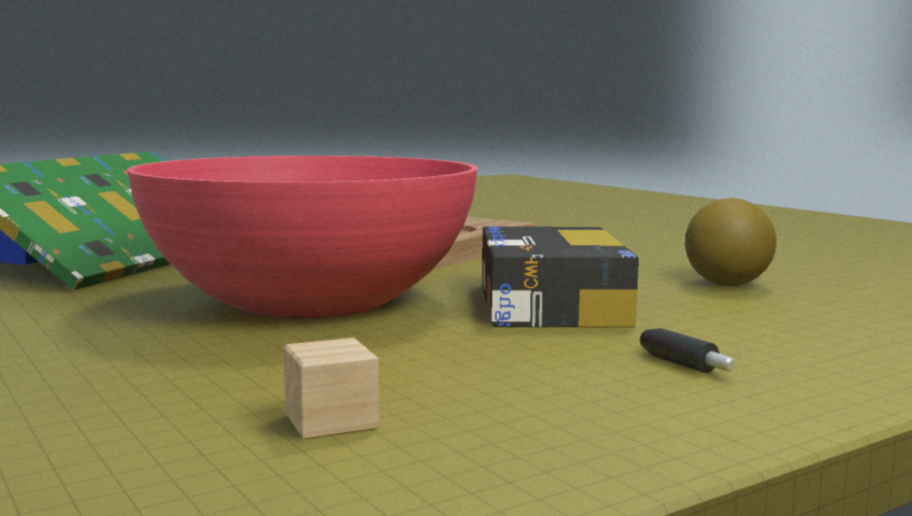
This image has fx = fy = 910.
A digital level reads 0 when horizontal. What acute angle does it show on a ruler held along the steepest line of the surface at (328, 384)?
90°
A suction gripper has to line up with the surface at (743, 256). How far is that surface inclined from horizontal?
80°
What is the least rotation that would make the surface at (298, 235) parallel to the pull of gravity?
18°
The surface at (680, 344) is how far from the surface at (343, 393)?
0.143 m
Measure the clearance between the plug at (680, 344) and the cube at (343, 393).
0.126 m
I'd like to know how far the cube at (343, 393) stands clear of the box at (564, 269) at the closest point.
0.120 m
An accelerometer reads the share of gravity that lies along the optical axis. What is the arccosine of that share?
80°
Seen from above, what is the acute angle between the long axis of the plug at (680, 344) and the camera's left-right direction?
57°
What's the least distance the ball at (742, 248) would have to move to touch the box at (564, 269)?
0.048 m
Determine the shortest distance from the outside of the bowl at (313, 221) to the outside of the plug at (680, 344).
0.104 m
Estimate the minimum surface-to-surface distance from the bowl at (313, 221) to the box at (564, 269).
0.014 m
